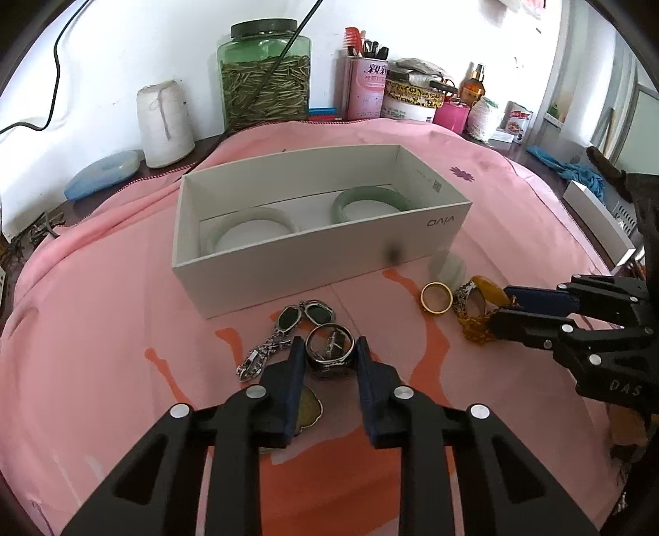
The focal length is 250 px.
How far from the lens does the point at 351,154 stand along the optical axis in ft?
0.629

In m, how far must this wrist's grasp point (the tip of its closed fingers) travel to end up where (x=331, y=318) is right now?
0.017

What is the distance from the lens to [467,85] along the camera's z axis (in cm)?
37.2

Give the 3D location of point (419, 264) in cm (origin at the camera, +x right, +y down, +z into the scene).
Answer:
(6.3, -1.1, 17.2)

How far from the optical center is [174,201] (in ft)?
0.651

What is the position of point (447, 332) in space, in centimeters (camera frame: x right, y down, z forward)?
(7.2, 3.2, 14.1)

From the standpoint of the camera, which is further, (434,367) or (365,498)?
(434,367)

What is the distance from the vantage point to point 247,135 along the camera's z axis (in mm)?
240

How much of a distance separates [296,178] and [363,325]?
0.127 m

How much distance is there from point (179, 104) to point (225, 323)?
0.294m

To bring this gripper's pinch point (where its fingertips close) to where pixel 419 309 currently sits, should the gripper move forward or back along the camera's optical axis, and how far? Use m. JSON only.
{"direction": "forward", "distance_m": 0.020}

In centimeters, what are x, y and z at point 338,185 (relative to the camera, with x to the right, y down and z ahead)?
(0.7, -8.4, 21.1)

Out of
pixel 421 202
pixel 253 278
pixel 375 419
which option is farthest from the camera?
pixel 421 202

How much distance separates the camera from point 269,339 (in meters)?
0.130

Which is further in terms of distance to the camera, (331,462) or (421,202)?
(421,202)

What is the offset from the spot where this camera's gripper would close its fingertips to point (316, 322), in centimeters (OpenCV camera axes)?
(-0.7, -1.2, 0.6)

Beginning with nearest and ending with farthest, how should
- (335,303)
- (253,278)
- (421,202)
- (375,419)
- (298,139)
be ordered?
(375,419) → (253,278) → (335,303) → (421,202) → (298,139)

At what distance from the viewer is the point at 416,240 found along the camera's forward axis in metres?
0.156

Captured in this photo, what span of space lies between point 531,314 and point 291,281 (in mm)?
137

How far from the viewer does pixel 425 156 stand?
289mm

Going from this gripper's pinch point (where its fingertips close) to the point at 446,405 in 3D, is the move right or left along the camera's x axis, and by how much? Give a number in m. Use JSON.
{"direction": "right", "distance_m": 0.062}

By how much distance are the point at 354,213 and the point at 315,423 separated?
156 mm

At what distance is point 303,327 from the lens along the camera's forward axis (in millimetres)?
137

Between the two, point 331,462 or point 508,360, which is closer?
point 331,462

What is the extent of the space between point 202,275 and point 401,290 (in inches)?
4.61

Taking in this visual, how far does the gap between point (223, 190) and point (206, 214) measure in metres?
0.025

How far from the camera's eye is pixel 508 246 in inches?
7.66
